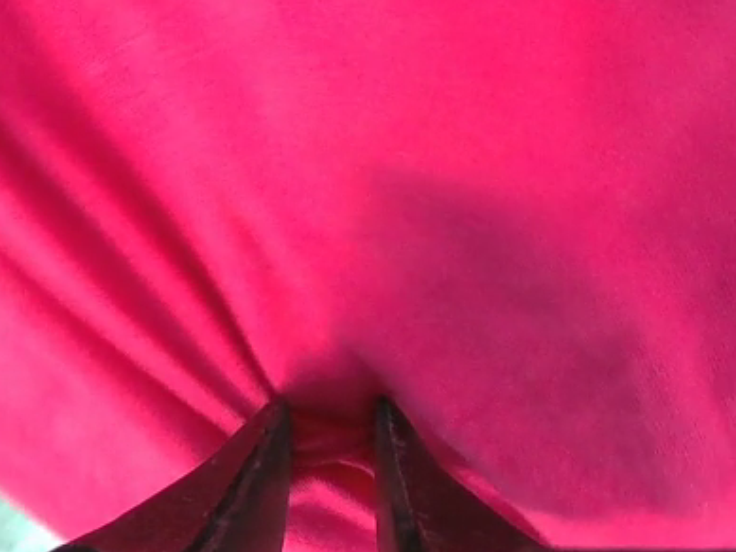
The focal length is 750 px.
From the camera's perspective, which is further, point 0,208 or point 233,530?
point 0,208

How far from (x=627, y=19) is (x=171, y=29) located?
0.06 metres

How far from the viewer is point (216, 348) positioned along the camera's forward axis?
0.14 m

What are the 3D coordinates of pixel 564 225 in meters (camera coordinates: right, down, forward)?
(0.029, -0.007, 0.113)

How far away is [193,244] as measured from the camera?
5.03 inches

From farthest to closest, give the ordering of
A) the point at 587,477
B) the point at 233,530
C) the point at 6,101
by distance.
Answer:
the point at 587,477
the point at 6,101
the point at 233,530

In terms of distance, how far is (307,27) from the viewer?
0.10 m

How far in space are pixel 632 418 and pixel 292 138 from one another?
0.07 meters

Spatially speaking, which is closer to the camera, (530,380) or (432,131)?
(432,131)

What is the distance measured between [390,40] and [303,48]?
1.2 centimetres

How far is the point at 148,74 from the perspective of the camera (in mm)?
111

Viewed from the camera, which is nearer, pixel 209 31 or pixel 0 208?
pixel 209 31

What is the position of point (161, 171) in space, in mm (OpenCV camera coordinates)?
(-33, -17, 121)

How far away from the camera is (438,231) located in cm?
11.8

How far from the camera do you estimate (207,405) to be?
14.7 centimetres

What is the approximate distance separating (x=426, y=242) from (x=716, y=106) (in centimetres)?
4.5

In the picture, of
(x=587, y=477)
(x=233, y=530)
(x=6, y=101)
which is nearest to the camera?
(x=233, y=530)

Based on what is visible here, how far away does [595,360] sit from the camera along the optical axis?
0.12 m

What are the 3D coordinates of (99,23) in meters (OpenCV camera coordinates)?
(-0.039, -0.036, 0.109)

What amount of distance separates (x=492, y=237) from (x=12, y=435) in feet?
0.39

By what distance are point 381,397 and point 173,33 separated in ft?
0.23

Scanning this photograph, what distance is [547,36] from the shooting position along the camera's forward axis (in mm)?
99

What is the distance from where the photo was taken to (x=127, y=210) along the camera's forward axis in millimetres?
126
